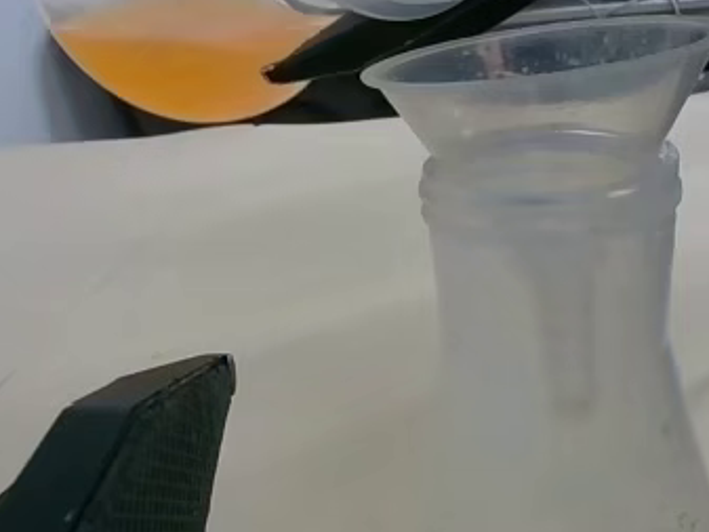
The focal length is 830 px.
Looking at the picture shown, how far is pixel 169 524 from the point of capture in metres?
0.080

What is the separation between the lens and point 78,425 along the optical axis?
0.247 ft

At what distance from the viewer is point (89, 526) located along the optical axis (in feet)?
0.212

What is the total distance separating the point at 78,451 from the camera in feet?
0.233

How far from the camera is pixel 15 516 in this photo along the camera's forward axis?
2.55 inches

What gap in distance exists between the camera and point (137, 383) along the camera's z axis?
0.088 metres

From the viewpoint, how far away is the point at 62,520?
6.4 cm
